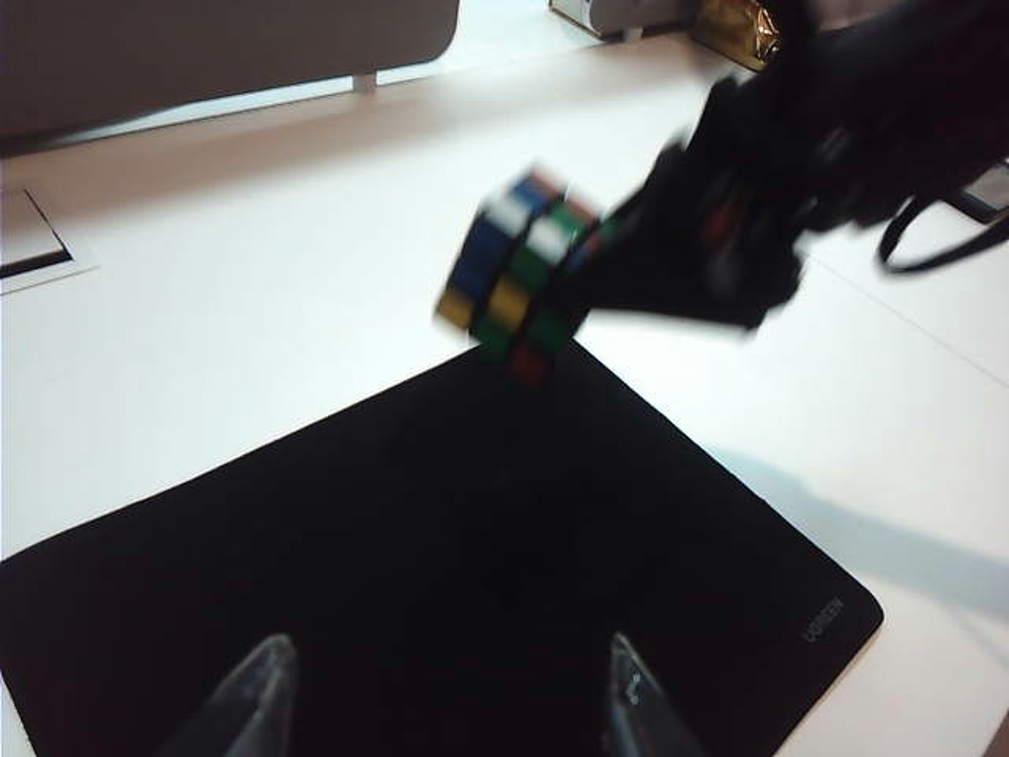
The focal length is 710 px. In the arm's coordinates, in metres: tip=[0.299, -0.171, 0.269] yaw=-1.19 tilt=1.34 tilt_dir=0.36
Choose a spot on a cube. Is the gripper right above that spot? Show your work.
Cube: pixel (514, 289)
Spot straight below the gripper: below the image
Gap right in the image ≈ 0.013 m
Gap up in the image ≈ 0.190 m
Image right, in the arm's axes = (cos(yaw), sin(yaw)) = (cos(-1.19), sin(-1.19)) = (0.372, -0.928)
Image up, in the arm's axes = (-sin(yaw), cos(yaw)) = (0.928, 0.372)
Move = gap right * image right + gap up * image up = 0.013 * (0.372, -0.928) + 0.190 * (0.928, 0.372) = (0.181, 0.059) m
Target = tip + move = (0.299, -0.171) + (0.181, 0.059) = (0.480, -0.112) m
Length of the move = sqrt(0.181^2 + 0.059^2) = 0.190 m
Lined up (within 0.02 m)? 0.190 >= 0.02, so no
